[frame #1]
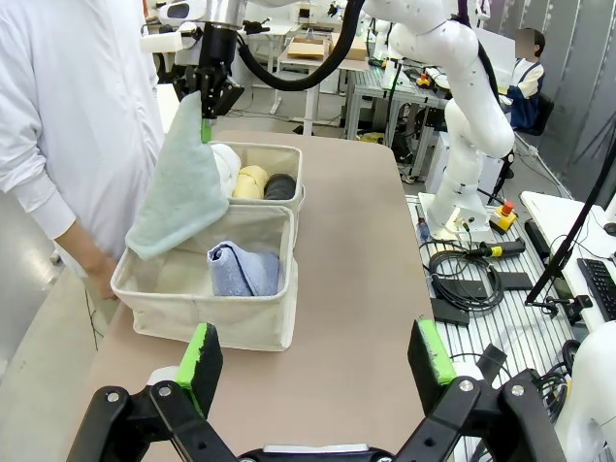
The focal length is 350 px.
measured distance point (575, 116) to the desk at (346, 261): 329.5 centimetres
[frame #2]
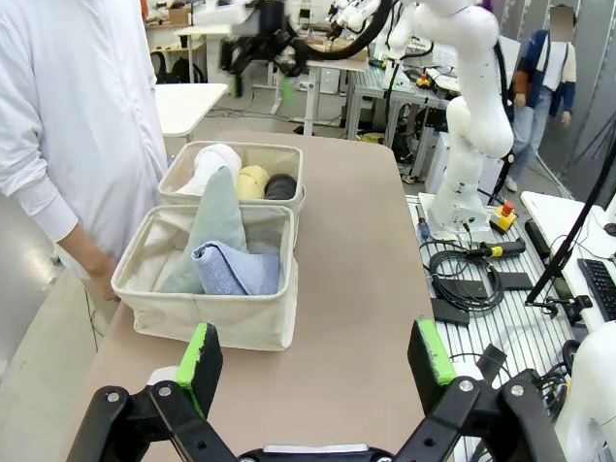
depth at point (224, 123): 329.5 centimetres
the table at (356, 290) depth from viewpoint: 67.1 centimetres
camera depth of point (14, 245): 178.6 centimetres
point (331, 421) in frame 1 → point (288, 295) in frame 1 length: 22.0 centimetres
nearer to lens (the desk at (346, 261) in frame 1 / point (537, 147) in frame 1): the desk at (346, 261) in frame 1
